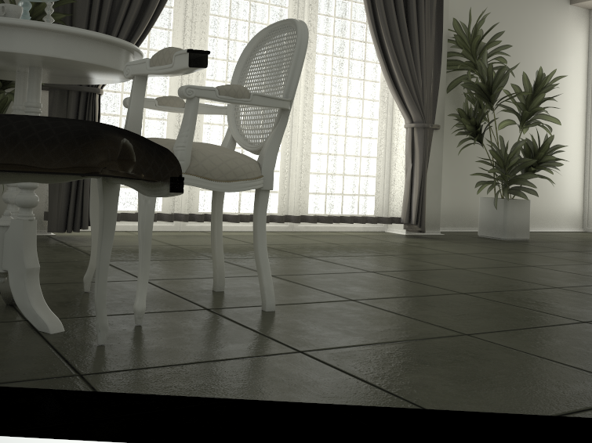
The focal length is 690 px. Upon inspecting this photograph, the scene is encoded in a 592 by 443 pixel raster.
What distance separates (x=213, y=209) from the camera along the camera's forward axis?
2.68 metres

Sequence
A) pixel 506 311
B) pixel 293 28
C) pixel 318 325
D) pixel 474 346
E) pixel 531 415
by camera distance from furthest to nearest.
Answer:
1. pixel 506 311
2. pixel 293 28
3. pixel 318 325
4. pixel 474 346
5. pixel 531 415

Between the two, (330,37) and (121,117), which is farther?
(330,37)

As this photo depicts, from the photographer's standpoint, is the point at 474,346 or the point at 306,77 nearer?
the point at 474,346

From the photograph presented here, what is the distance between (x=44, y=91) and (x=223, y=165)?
262 centimetres

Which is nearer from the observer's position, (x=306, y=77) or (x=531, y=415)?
(x=531, y=415)

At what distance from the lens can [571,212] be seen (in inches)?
304

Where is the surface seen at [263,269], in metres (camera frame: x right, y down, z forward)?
(-0.11, 0.16, 2.40)

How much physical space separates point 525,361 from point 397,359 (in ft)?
1.16

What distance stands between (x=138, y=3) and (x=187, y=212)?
1469mm

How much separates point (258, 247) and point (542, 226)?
580cm

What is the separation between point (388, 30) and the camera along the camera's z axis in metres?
5.43

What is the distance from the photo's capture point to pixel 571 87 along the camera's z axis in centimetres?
759

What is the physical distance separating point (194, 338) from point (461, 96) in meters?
5.34

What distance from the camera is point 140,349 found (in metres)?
1.82

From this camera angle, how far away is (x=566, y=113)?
7580mm

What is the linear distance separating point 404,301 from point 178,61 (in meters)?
1.57

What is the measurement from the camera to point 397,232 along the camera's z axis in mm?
6150

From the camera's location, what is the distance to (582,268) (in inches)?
167

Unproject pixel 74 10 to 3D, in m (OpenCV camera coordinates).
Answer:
(-1.38, -1.31, 4.16)

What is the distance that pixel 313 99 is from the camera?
5.43m

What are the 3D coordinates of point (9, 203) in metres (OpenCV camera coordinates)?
(-0.88, -0.05, 2.11)

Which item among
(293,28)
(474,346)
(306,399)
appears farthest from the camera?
(293,28)
